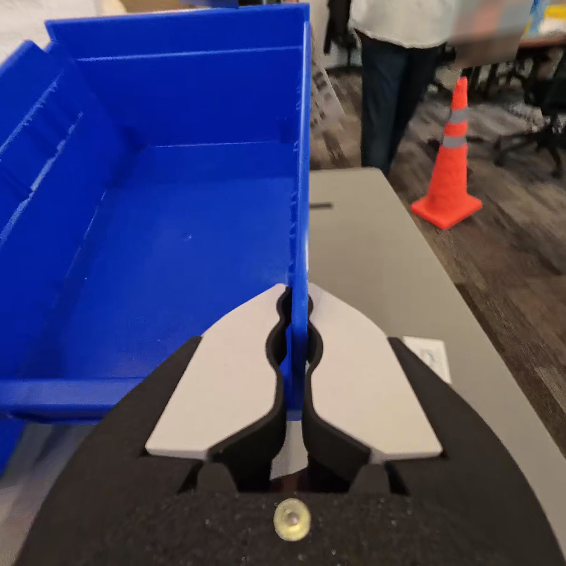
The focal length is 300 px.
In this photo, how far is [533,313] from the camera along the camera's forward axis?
1269 mm

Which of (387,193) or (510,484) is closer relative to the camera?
(510,484)

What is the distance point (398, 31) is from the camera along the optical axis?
1354 millimetres

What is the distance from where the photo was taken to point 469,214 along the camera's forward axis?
182.7 centimetres

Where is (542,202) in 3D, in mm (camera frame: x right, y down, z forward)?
(1704, -516, 1966)

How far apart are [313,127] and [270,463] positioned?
2.44m

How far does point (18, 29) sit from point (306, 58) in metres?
0.43

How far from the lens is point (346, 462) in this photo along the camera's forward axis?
65mm

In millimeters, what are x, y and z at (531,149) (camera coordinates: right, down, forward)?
(2150, -1134, 2636)

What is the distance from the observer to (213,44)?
27.2 centimetres

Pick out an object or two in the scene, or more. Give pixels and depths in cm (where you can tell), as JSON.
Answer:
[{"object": "grey table", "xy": [364, 261], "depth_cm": 46.2}, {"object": "orange cone", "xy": [448, 167], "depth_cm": 167.4}, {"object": "empty bin", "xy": [169, 242], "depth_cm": 26.0}, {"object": "standing person", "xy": [396, 66], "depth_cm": 148.1}, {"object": "white card", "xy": [429, 359]}]

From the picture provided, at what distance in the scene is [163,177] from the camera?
0.31m

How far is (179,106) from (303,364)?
29.6 centimetres

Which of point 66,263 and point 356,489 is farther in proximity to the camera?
point 66,263

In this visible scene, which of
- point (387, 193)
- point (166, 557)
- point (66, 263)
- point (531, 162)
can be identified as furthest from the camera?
point (531, 162)

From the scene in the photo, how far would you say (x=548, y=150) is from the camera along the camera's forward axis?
8.490ft

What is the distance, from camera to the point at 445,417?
0.217 feet

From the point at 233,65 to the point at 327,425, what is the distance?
309 mm
